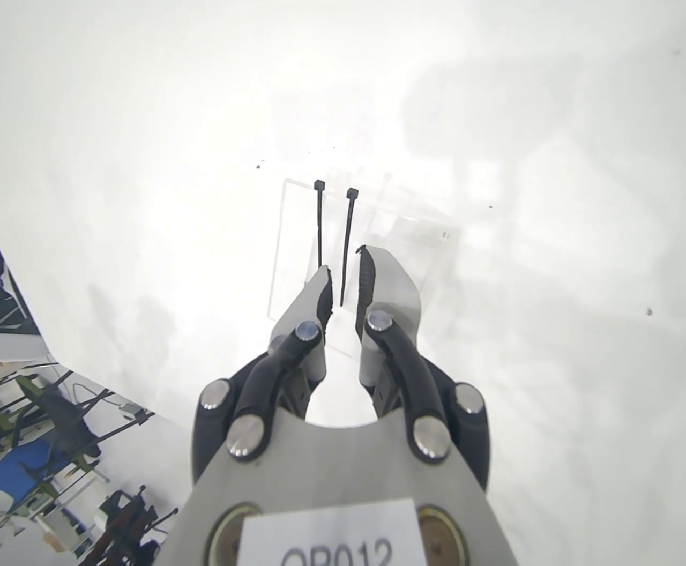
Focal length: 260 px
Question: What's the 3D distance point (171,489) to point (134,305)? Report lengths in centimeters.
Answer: Close to 371.2 centimeters.

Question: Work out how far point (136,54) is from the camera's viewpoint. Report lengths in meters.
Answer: The camera is 0.177 meters from point (136,54).

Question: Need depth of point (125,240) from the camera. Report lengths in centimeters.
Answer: The camera is 26.1 centimeters from point (125,240).

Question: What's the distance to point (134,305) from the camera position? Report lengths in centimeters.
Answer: 29.9 centimeters or so.

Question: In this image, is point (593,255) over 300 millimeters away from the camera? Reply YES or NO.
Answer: NO

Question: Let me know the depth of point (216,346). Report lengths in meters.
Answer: 0.265 meters from the camera.

